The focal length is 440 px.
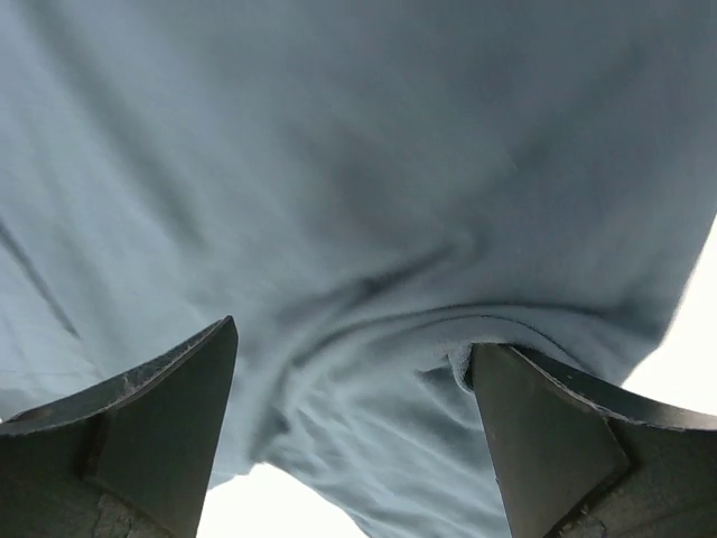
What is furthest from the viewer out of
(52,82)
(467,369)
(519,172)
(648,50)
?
(52,82)

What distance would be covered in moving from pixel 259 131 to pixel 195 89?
27 mm

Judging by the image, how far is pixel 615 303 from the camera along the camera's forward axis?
0.417 feet

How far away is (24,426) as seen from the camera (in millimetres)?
66

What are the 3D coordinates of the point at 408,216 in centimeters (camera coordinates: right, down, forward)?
(1.6, -1.7, 13.9)

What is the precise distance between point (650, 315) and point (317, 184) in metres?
0.110

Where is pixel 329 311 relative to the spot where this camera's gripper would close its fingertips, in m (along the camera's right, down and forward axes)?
(-0.008, -0.005, 0.023)

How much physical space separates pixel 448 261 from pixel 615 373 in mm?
63

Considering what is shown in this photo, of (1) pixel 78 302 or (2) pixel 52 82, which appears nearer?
(2) pixel 52 82

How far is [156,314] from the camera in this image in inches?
9.11

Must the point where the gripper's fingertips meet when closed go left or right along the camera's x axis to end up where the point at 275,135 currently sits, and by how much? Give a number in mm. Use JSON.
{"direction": "left", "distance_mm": 25}

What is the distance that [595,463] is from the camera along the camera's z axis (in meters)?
0.071

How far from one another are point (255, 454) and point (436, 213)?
0.191 metres

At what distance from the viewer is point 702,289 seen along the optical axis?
0.387 ft

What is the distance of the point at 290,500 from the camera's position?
271mm

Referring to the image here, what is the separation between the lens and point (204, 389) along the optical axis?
11.8 cm

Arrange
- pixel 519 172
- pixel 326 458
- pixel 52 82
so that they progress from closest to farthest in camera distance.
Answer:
pixel 519 172, pixel 52 82, pixel 326 458

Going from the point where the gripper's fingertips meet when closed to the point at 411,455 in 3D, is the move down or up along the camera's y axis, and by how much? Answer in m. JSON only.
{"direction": "down", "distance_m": 0.062}

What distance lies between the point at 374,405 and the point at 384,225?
8.0 cm

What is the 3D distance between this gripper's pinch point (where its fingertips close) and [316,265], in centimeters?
3.1

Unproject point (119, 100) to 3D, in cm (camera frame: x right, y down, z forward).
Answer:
(-9.2, -6.6, 16.8)

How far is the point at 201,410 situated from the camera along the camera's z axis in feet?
0.376

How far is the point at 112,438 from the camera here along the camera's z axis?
74 millimetres

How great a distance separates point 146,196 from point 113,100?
0.129 feet

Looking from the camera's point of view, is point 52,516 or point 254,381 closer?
point 52,516

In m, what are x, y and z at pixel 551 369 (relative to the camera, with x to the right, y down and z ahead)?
(0.044, 0.023, 0.099)

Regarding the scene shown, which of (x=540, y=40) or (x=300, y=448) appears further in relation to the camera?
(x=300, y=448)
